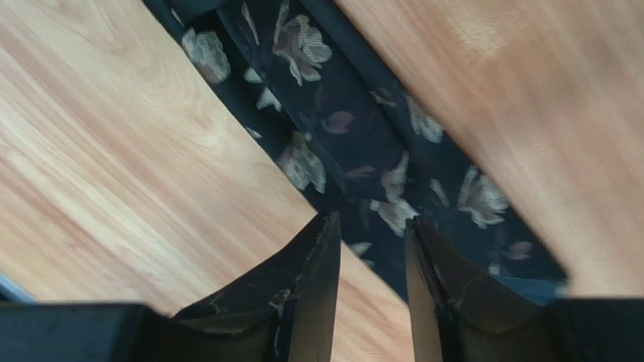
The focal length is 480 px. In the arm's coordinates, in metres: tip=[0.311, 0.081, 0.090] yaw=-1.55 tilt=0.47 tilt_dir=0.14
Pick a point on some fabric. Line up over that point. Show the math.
Fabric: at (364, 151)
Going straight down, the gripper lands at: (382, 140)
Offset right in the picture ~ -0.008 m
Offset up in the picture ~ -0.005 m
Picture right, in the arm's axes = (cos(yaw), sin(yaw)) = (cos(-1.55), sin(-1.55)) = (0.021, -1.000)
Picture up, in the arm's axes = (-sin(yaw), cos(yaw)) = (1.000, 0.021)
Move = offset right * picture right + offset up * picture up = -0.008 * (0.021, -1.000) + (-0.005) * (1.000, 0.021) = (-0.005, 0.008) m
Target = tip + move = (0.311, 0.081) + (-0.005, 0.008) = (0.306, 0.089) m
Distance to move = sqrt((-0.005)**2 + 0.008**2) = 0.009 m
Lined up before moving (within 0.02 m)? 0.009 < 0.02, so yes
